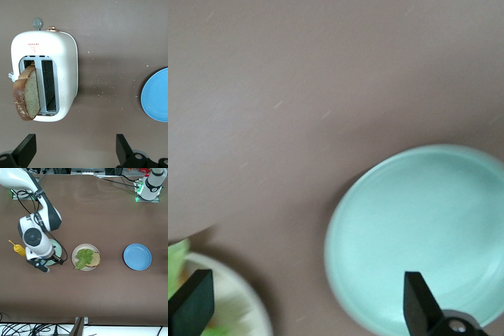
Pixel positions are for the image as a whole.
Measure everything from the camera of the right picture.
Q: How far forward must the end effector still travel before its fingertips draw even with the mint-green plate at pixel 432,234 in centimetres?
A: 15.6 cm.
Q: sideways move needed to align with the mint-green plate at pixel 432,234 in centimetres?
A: Right by 11.1 cm.
